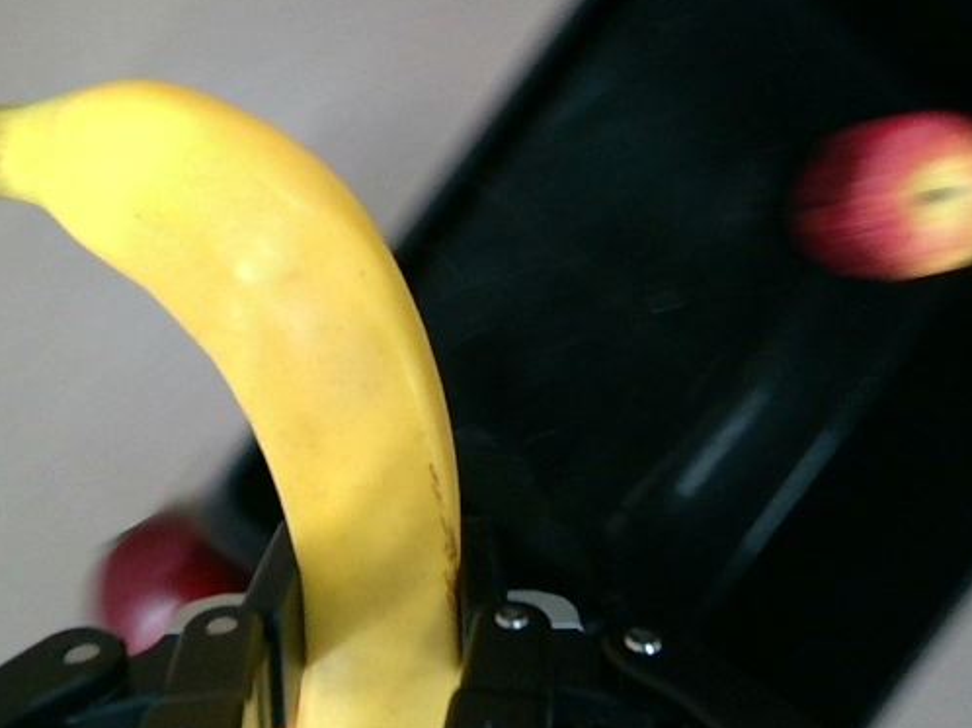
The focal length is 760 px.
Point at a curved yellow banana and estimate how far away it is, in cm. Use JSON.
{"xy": [180, 188], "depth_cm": 11.8}
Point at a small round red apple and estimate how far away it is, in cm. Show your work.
Pixel: (908, 198)
Edges: (891, 118), (923, 275)
Span in pixels = √((923 - 891)² + (275 - 118)²) = 160 px
Physical span ≈ 6.4 cm
Distance = focal length · physical span / span in pixels = 760 · 6.4 / 160 = 30.4 cm
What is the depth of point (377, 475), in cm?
12.4
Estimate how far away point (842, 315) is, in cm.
36.0
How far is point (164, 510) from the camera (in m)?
0.34
